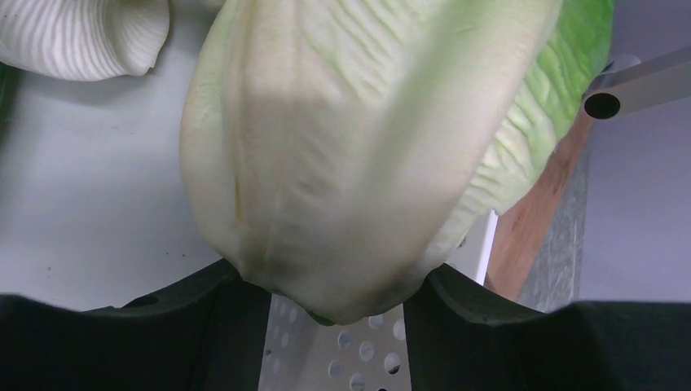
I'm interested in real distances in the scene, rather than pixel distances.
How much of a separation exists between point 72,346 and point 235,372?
5.7 cm

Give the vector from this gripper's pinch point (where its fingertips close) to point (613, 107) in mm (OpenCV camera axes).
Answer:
(238, -96, 162)

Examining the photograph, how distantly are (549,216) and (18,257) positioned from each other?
0.42 meters

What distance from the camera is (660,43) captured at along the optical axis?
0.47 meters

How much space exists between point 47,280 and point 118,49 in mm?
80

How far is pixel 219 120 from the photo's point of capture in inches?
3.45

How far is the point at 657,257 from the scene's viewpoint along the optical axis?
1.476ft

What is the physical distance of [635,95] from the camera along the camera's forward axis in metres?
0.29

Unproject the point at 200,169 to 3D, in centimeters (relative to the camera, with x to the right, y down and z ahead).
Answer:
(-3.9, -0.6, 9.1)

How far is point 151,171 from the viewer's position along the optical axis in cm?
13.7

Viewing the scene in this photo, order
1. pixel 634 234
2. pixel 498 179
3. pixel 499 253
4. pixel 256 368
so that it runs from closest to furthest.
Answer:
pixel 498 179, pixel 256 368, pixel 499 253, pixel 634 234

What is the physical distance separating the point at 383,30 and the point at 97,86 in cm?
10.8

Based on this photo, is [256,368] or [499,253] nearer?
[256,368]

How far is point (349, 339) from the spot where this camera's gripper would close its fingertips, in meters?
0.06

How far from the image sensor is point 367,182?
8.5cm

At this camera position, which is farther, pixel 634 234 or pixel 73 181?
pixel 634 234

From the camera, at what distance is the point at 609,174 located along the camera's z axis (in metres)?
0.50

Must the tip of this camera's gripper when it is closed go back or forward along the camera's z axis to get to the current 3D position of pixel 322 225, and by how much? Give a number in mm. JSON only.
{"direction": "back", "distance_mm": 63}

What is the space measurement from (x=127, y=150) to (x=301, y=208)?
87 mm

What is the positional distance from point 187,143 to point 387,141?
0.168 feet

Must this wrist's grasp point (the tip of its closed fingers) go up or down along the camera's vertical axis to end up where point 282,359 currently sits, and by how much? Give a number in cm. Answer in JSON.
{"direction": "down", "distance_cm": 6.4}

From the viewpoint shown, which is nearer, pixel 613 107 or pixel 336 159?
pixel 336 159

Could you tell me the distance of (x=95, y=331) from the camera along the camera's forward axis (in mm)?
45

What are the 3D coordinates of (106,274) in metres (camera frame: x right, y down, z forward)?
(-0.089, 0.029, 0.127)

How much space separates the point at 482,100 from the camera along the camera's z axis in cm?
8.0

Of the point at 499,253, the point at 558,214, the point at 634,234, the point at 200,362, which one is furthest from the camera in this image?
the point at 634,234

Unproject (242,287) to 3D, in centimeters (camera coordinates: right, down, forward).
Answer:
(-3.1, 2.6, 9.8)
